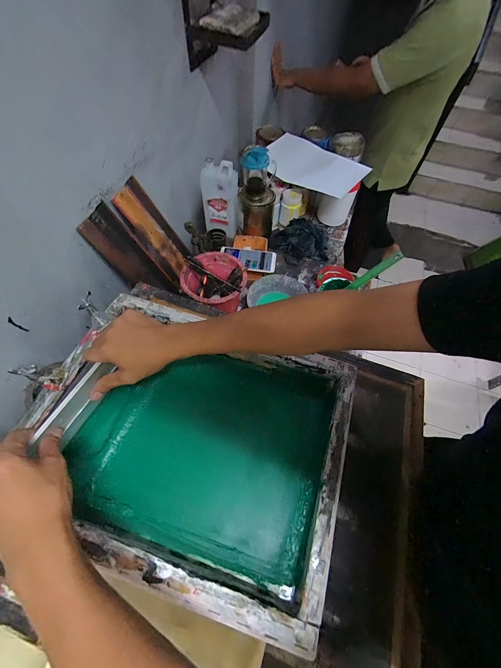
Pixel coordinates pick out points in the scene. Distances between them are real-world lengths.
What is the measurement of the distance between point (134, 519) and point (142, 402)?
0.157m

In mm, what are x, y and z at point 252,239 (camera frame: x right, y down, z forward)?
(6, -282, 796)

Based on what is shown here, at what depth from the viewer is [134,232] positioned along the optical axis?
0.603 meters

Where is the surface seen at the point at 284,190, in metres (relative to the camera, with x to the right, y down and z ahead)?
(0.108, -0.459, 0.851)

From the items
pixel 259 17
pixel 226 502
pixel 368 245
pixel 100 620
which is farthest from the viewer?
pixel 368 245

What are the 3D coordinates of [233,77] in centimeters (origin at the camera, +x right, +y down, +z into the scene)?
(-5.6, -82.4, 85.4)

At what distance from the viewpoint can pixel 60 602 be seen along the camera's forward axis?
0.201 meters

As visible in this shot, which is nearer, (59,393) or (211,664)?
(211,664)

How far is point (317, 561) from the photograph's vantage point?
31.3cm

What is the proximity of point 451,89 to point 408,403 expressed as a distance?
125.7 cm

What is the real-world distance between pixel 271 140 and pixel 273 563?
1170 millimetres

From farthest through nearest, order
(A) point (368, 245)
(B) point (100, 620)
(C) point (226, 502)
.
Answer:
1. (A) point (368, 245)
2. (C) point (226, 502)
3. (B) point (100, 620)

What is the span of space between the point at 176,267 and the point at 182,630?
64.3cm

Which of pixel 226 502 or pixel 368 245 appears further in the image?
pixel 368 245

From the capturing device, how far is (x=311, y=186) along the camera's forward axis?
1.099 meters

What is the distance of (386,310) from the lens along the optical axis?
26.6 centimetres

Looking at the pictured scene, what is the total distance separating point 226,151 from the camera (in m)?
1.022

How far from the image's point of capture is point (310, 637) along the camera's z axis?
0.279 metres

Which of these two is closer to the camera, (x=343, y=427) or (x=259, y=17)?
(x=343, y=427)

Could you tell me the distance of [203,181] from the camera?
0.730 metres

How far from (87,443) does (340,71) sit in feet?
4.337

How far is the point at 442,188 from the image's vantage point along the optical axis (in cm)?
205.2

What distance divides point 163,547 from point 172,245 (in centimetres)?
61.2
